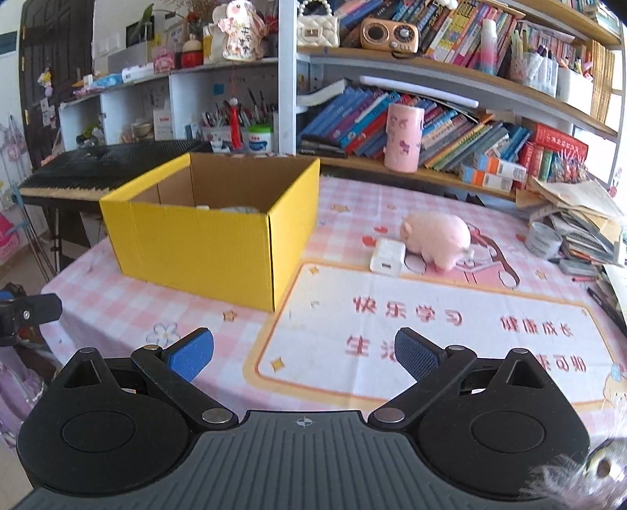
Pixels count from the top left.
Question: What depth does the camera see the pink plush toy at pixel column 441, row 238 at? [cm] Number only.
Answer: 36.5

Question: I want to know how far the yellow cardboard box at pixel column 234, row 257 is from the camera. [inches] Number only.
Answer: 11.3

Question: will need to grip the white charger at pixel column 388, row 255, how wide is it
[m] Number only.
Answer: 0.042

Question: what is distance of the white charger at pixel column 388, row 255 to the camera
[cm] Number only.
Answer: 37.2

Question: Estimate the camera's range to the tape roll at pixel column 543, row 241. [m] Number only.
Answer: 0.419

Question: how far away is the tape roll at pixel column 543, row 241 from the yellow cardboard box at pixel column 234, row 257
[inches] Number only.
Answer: 21.5

